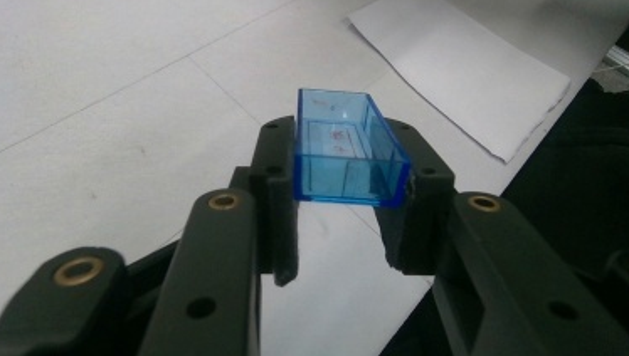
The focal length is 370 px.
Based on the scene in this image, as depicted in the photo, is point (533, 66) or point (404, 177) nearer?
point (404, 177)

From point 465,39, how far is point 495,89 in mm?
52

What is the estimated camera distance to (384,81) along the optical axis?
251 millimetres

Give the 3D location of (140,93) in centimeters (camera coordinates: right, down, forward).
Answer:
(-10.1, -4.9, 21.0)

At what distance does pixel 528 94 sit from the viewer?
27.0 centimetres

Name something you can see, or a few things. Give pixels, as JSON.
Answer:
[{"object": "clear blue rectangular cap", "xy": [343, 148]}]

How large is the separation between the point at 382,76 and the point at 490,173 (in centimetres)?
9.5

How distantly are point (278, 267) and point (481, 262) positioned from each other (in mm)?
47

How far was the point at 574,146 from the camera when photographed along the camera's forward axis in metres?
0.27

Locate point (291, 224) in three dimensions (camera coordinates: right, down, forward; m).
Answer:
(-0.006, 0.011, 0.088)

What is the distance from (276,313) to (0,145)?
162 mm

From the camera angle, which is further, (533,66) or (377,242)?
(533,66)

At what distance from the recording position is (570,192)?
0.783ft

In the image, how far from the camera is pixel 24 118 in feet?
0.62

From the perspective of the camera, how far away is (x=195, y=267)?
0.06 m

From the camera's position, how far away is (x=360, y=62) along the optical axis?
0.839 ft

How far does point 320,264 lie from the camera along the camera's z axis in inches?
7.14

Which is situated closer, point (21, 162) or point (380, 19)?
point (21, 162)
